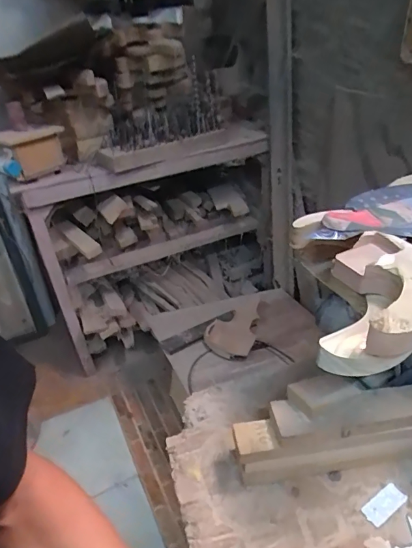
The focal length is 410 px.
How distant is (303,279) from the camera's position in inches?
65.36

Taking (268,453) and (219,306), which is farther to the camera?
(219,306)

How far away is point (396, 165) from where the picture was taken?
47.26 inches

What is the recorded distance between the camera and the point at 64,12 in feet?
4.37

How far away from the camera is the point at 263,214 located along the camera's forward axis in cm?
170.4

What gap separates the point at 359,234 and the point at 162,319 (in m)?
1.22

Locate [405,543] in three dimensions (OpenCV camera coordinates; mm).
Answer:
(285, 386, 583)

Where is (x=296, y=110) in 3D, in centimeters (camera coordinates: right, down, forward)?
(32.3, -58.6, 145.3)

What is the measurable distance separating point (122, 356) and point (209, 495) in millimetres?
1220

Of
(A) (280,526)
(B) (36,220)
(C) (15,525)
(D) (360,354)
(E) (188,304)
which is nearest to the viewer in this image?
(C) (15,525)

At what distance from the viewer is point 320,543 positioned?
0.59 meters

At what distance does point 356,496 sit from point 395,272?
14.85 inches

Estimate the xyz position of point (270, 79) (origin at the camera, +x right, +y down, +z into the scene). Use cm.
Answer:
(23.1, -69.2, 144.6)

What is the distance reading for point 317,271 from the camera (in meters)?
0.67

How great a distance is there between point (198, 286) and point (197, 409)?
3.489 ft

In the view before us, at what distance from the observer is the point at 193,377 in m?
1.32

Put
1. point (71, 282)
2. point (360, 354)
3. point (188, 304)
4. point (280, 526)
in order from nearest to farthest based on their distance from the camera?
point (360, 354)
point (280, 526)
point (71, 282)
point (188, 304)

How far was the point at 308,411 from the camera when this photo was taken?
24.95 inches

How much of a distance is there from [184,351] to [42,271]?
856 millimetres

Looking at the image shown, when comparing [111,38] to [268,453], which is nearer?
[268,453]

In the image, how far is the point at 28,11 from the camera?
52.99 inches

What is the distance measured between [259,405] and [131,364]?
3.682 ft

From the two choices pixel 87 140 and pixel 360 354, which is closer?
pixel 360 354
